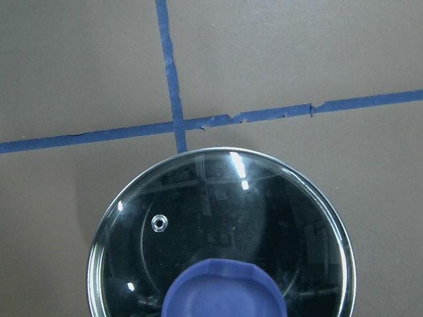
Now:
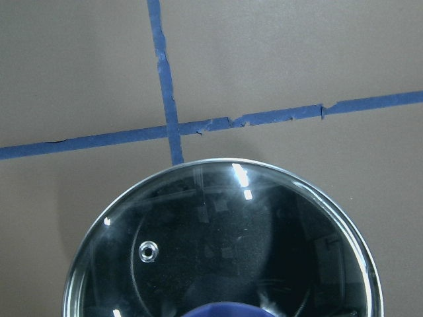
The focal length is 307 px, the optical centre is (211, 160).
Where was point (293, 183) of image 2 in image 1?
[281, 169]
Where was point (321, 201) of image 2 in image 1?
[306, 187]
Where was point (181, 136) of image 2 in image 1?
[186, 131]
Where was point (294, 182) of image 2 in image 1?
[282, 168]
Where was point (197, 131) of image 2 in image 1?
[200, 126]
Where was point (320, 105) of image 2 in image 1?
[310, 105]
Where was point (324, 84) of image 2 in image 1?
[313, 85]
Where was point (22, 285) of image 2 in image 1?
[44, 262]
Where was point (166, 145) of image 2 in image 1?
[173, 139]
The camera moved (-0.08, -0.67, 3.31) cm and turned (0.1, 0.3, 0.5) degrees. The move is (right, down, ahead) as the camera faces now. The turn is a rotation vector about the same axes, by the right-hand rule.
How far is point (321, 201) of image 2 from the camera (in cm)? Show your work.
Same point in image 1: (306, 187)
Lens distortion: small
Corrected for the turn = (306, 187) rotated by (-0.1, -0.3, -0.5) degrees = (304, 187)
Disparity in x = 304 - 321 = -17 px
Pixels from centre = 304 - 211 = 93 px
Depth = (focal length * move right - pixels from centre * move ahead) / disparity = (307 * (-0.08) - 93 * 3.31) / (-17) = (-24.56 - 307.83) / (-17) = -332.39 / (-17) = 19.6 cm
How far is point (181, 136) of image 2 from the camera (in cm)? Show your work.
Same point in image 1: (186, 131)
Lens distortion: small
Corrected for the turn = (186, 131) rotated by (-0.1, -0.3, -0.5) degrees = (184, 132)
Disparity in y = 132 - 136 = -4 px, too small to triangulate
Estimated depth ≈ 25.6 cm
